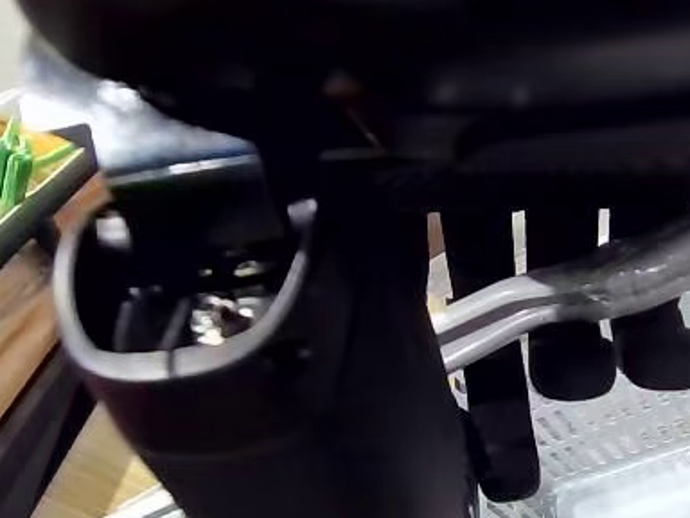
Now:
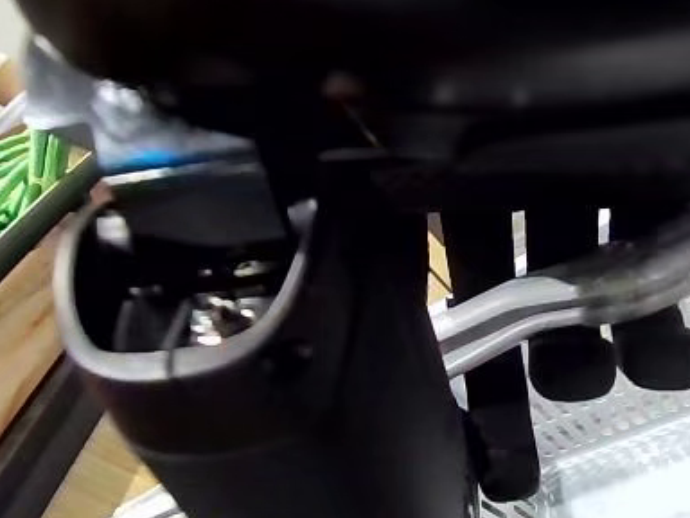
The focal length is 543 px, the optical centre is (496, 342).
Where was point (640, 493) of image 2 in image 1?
[634, 517]
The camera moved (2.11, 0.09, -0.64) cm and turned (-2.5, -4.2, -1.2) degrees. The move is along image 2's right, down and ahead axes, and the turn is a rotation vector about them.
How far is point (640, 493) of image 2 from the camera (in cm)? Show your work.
In image 1: (634, 517)
Lens distortion: small
Corrected for the turn = (634, 517) rotated by (2.5, 4.2, 1.2) degrees = (672, 498)
Parallax in x = 672 - 640 = 32 px
Pixels from centre = 672 - 496 = 176 px
Depth = (focal length × move right - pixels from centre × move ahead) / parallax = (543 × 2.11 - 176 × (-0.64)) / 32 = (1145.73 - (-112.64)) / 32 = 1258.37 / 32 = 39.3 cm
